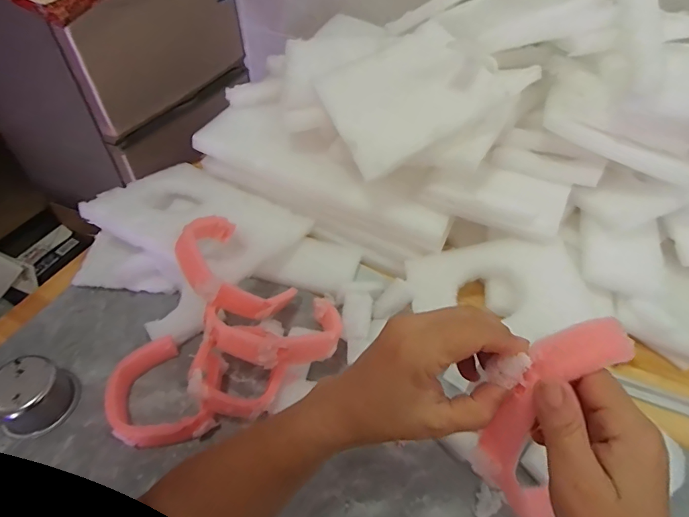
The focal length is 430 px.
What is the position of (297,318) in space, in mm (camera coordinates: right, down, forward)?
(-61, 78, 556)

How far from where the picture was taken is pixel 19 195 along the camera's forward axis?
1.21 meters

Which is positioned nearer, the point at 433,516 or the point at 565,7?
the point at 433,516

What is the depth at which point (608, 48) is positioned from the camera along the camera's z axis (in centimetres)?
52.8

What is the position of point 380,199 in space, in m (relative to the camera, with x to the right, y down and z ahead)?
(0.051, -0.082, 0.599)

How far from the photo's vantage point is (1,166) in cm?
117.4

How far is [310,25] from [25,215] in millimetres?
946

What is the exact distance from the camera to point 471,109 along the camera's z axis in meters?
0.50

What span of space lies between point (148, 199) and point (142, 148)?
38.6 cm

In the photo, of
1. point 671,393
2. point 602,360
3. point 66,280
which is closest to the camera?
point 602,360

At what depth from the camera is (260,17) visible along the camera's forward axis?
1042mm

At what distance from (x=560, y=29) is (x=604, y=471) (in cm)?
54.3

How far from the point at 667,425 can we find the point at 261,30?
1.11 m

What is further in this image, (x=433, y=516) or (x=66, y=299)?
(x=66, y=299)

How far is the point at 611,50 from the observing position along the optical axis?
1.723 ft

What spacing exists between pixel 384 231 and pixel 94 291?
1.309 ft

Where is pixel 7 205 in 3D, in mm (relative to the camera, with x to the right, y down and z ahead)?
(-942, -149, 1189)

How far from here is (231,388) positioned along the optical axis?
0.49 metres

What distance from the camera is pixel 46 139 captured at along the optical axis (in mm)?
1119

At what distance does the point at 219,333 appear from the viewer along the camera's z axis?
0.45 m

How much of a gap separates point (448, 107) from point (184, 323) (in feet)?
1.35

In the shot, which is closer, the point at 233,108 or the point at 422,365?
the point at 422,365

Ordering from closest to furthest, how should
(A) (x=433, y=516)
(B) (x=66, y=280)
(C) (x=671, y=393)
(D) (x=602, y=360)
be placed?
(D) (x=602, y=360), (A) (x=433, y=516), (C) (x=671, y=393), (B) (x=66, y=280)
